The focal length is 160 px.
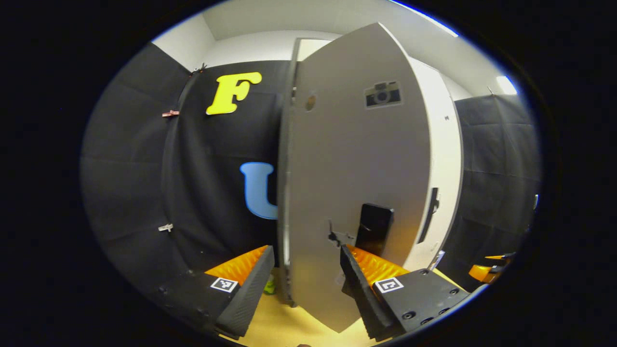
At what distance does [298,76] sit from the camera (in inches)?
11.69

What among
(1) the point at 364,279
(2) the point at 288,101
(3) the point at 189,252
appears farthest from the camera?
(3) the point at 189,252

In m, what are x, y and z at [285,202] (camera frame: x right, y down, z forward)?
(-0.049, 0.068, 0.326)

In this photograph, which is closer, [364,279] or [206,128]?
[364,279]

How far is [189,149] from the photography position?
64.3cm

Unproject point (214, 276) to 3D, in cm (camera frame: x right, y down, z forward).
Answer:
(-6.1, 7.5, 6.4)

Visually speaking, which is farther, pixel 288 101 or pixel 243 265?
pixel 288 101

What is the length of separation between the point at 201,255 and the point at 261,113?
1016mm

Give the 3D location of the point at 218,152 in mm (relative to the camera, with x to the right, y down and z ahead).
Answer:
(-444, -125, 669)

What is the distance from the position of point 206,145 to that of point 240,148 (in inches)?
8.17

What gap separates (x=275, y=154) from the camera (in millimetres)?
693

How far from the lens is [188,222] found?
0.644 meters

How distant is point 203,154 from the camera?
660 mm

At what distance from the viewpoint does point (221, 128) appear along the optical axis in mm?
666

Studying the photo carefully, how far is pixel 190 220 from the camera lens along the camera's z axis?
64.9 centimetres

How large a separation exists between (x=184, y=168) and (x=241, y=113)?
1.510 ft

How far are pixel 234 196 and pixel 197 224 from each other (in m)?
0.330

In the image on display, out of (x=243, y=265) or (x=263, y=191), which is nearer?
(x=243, y=265)

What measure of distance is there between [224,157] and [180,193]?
37.3 centimetres

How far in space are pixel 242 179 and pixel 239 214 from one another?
0.201m

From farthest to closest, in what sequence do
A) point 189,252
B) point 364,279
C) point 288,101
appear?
point 189,252
point 288,101
point 364,279

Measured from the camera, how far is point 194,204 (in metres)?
0.657

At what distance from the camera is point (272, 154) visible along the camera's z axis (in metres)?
0.692
